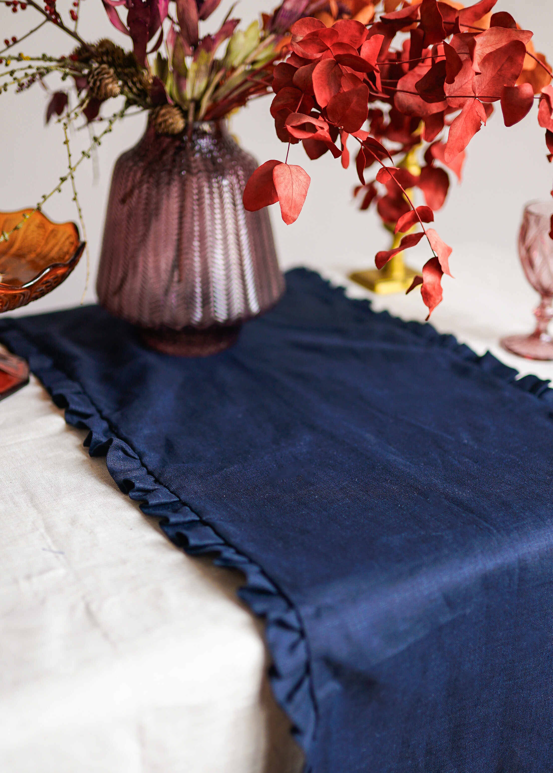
Width of the purple ribbed glass vase near 187,242 please. Roughly is fine. Use a full sentence.
=> To fit around the purple ribbed glass vase near 187,242, the fingers should spread 17 cm.
The vase base near 192,340: how long? Roughly is fine. Use a full sentence.
=> The longest measurement of the vase base near 192,340 is around 10 cm.
How long is the yellow candlestick base near 387,277 please? Roughly is fine. Use a full sentence.
=> The longest visible dimension of the yellow candlestick base near 387,277 is 9 cm.
Which is the closer of the two, the purple ribbed glass vase near 187,242 or the yellow candlestick base near 387,277? Use a full sentence.
=> Looking at the purple ribbed glass vase near 187,242 and the yellow candlestick base near 387,277, the camera sits closer to the purple ribbed glass vase.
